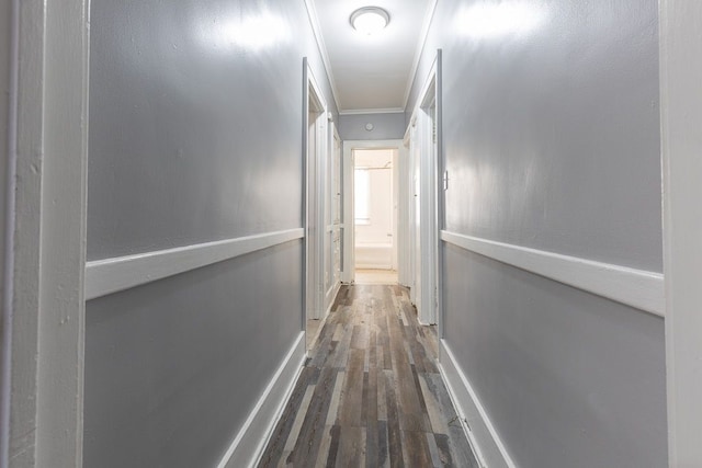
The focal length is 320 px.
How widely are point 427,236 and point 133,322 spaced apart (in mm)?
2346

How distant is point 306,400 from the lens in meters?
1.61

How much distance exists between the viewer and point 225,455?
0.99m

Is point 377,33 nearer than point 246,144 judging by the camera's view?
No

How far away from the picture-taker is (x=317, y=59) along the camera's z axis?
8.44 ft

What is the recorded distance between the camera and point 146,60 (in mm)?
633

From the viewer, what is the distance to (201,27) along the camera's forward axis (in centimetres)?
83

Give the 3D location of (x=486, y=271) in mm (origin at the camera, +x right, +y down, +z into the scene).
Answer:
(522, 144, 1241)

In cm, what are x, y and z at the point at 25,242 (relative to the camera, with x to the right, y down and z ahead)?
(-35, 1, 35)

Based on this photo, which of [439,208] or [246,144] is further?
[439,208]

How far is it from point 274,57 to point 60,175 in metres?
1.31

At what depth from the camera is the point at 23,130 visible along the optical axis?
339mm

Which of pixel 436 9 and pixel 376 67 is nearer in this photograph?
pixel 436 9

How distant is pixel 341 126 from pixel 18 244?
413cm

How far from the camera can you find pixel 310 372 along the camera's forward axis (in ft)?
6.28

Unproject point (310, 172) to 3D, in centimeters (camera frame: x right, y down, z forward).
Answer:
(-33, -51, 268)

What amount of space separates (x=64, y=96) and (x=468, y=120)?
4.63ft

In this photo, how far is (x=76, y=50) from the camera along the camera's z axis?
0.40 metres

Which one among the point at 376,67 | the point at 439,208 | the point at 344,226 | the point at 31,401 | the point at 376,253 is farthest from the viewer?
the point at 376,253

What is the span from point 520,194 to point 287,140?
120 cm

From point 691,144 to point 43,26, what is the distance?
73 centimetres

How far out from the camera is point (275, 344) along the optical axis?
5.00ft

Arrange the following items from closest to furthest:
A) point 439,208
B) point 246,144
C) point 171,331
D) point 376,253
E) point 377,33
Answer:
point 171,331 < point 246,144 < point 439,208 < point 377,33 < point 376,253
